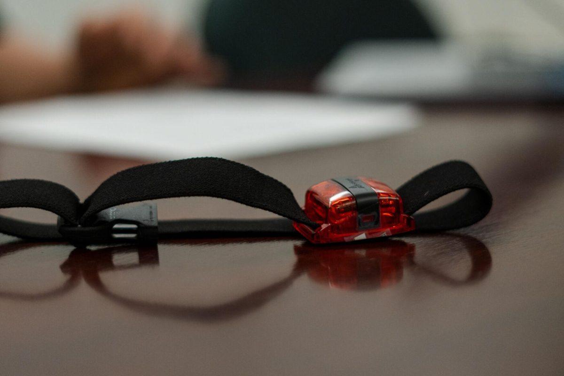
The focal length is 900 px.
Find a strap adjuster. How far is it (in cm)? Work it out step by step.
Pixel: (116, 226)
Opposite edges: (61, 232), (157, 220)
Size in the image = √((157 − 61)² + (232 − 220)²) = 97 px
Real size ≈ 4.0 cm
Distance = focal length × real size ÷ size in the image = 900 × 4.0 ÷ 97 = 37.1 cm
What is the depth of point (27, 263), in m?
0.36
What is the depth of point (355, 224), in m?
0.36
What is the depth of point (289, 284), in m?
0.33
